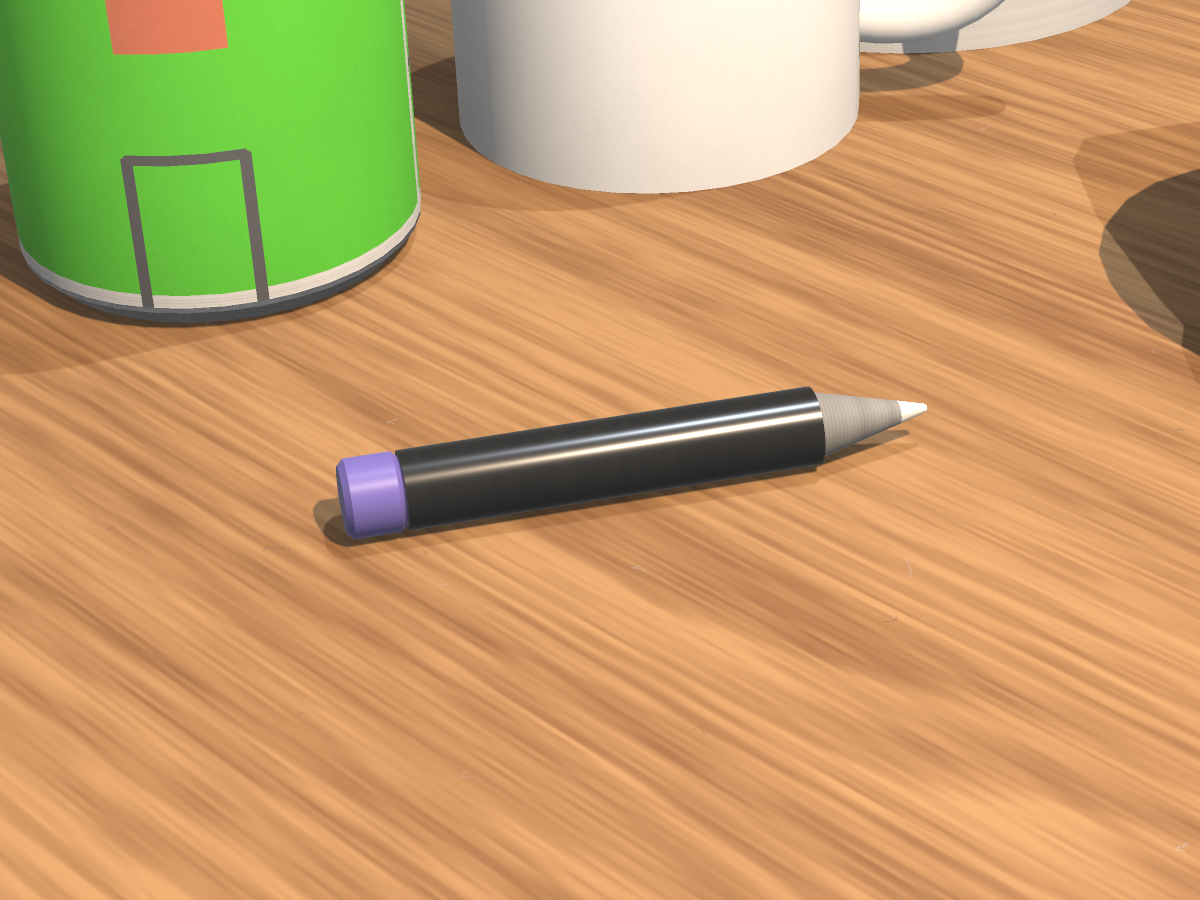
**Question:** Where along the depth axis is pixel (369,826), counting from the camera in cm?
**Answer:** 31.6 cm

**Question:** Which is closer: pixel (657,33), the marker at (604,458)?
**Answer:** the marker at (604,458)

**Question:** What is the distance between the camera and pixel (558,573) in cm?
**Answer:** 36.3 cm

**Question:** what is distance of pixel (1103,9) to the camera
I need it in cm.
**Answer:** 53.6 cm

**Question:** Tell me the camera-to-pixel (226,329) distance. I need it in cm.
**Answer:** 43.2 cm

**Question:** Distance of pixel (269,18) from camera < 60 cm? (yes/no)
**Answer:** yes

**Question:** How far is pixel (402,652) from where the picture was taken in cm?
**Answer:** 34.8 cm

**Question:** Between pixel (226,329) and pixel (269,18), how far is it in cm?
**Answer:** 5.7 cm

